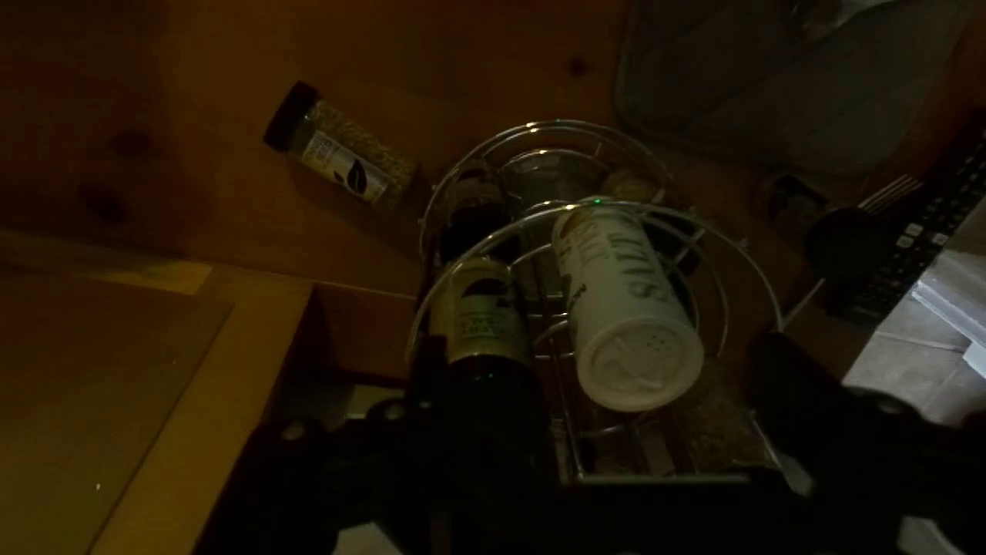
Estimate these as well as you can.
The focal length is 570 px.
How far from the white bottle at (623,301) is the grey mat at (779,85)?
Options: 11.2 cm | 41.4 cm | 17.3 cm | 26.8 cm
26.8 cm

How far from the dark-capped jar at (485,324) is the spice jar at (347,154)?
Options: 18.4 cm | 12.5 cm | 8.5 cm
18.4 cm

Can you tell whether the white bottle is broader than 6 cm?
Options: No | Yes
No

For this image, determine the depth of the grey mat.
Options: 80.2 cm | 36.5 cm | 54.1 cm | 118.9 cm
36.5 cm

